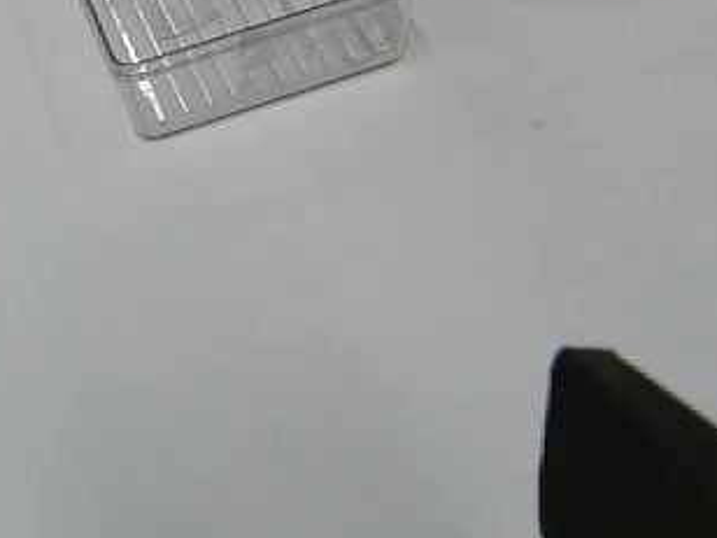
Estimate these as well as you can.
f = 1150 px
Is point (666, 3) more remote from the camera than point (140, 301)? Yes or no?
Yes
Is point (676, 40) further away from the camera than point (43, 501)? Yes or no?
Yes
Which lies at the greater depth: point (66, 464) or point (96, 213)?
Point (96, 213)
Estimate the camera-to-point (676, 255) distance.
17.4 inches
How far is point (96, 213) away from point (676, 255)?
8.6 inches
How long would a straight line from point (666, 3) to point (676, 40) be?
0.9 inches
